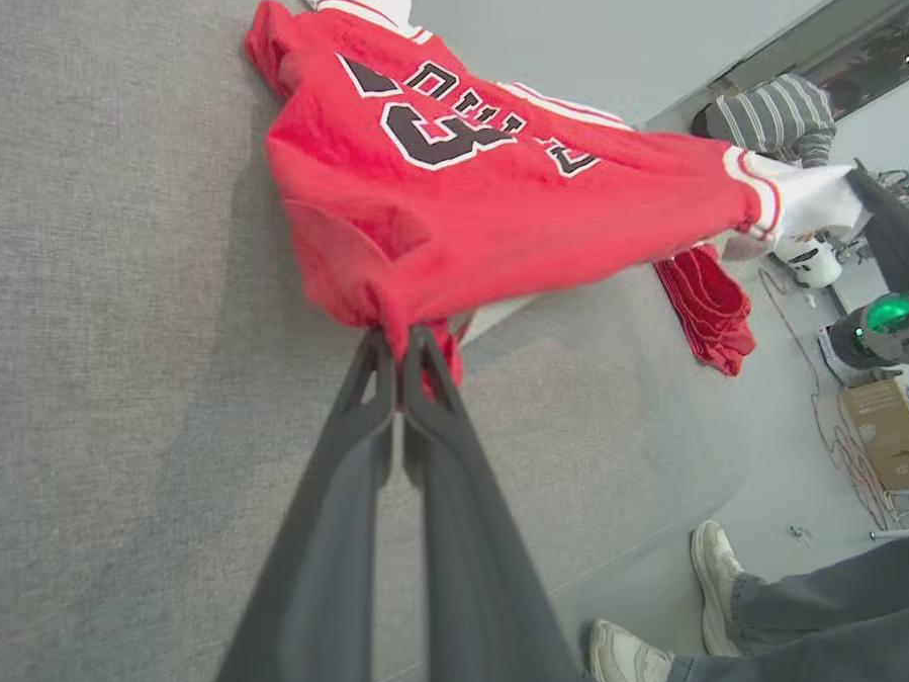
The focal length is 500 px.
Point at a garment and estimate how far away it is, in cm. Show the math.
Location: (775, 118)
Edge pixels: (722, 97), (835, 131)
Size in pixels = sqrt((835 - 722)^2 + (131 - 97)^2) = 118 px
Actual size: about 52.3 cm
Distance from the camera = focal length * actual size / size in pixels = 500 * 52.3 / 118 = 221.6 cm
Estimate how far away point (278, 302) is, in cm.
22.7
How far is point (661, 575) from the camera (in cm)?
91.5
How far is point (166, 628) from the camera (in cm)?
16.5
